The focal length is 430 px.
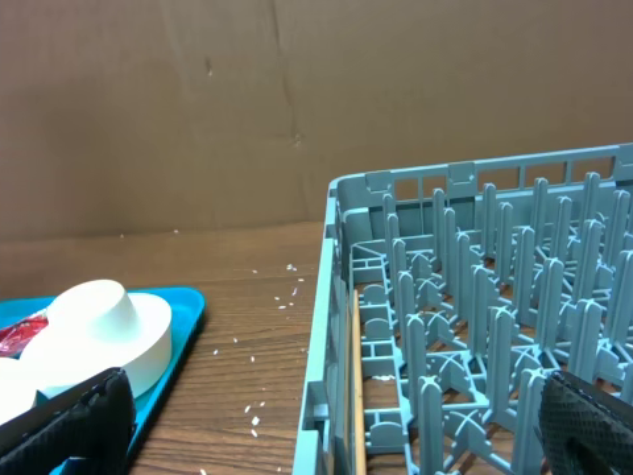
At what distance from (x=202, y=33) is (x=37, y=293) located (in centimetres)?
39.9

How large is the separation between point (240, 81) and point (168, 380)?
0.39 metres

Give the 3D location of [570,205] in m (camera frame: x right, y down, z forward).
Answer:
(0.236, -0.030, 0.385)

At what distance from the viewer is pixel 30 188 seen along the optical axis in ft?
2.35

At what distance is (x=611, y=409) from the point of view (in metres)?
0.07

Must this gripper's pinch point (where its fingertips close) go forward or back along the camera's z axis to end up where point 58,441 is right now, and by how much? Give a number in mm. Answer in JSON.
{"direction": "back", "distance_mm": 22}

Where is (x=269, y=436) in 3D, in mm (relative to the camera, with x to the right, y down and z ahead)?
(-33, 142, 307)

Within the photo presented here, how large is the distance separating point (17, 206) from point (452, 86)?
2.363ft

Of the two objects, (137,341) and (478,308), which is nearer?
(478,308)

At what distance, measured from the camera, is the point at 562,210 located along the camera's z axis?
1.274ft

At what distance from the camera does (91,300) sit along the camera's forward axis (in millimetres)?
345

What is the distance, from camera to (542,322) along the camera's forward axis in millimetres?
316

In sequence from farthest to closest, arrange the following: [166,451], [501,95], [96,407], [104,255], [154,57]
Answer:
[104,255] → [154,57] → [501,95] → [166,451] → [96,407]

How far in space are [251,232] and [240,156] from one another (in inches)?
4.42

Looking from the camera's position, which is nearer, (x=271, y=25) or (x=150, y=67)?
(x=271, y=25)

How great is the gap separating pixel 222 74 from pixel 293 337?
368 mm

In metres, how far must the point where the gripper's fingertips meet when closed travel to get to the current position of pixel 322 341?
0.13

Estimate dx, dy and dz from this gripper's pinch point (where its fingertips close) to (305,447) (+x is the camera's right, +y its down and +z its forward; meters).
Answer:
(-0.008, 0.051, 0.079)

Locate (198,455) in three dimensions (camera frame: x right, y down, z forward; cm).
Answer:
(-8.2, 15.3, 30.2)

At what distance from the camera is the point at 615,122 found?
0.51m

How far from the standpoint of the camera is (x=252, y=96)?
57.9 cm

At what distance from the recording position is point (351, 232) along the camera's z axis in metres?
0.50

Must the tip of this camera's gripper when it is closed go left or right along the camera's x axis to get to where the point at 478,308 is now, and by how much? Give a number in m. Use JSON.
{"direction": "right", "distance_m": 0.120}

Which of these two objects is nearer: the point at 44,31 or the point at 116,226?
the point at 44,31

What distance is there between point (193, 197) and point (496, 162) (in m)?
0.44

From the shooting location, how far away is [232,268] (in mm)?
548

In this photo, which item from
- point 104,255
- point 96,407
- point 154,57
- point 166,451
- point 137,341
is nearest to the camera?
point 96,407
